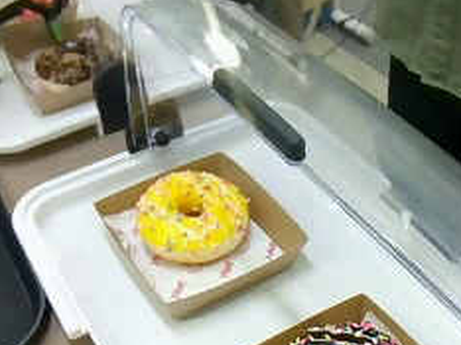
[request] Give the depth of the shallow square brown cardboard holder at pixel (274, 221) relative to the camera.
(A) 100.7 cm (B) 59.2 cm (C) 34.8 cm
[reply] (B)
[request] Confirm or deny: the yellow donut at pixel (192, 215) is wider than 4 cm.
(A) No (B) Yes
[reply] (B)
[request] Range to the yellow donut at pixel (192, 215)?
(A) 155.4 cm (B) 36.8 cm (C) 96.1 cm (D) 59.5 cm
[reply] (D)
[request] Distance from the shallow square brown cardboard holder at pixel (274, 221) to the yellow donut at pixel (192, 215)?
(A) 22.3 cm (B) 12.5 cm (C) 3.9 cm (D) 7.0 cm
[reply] (D)
